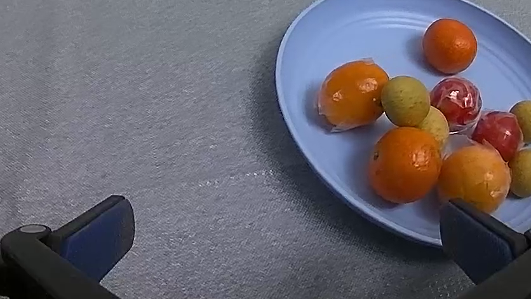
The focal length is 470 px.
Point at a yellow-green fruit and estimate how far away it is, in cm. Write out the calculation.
Position in the image: (404, 97)
Edge pixels: (405, 76), (405, 126)
Apparent size = 126 - 76 = 50 px
True size ~ 2.5 cm
Depth = focal length * true size / apparent size = 470 * 2.5 / 50 = 23.5 cm
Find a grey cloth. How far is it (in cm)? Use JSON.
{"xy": [30, 48], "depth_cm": 26.8}
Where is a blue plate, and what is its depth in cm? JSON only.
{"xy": [380, 22], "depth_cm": 32.2}
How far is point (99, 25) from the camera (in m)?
0.292
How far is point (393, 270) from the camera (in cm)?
21.0
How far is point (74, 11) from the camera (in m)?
0.296
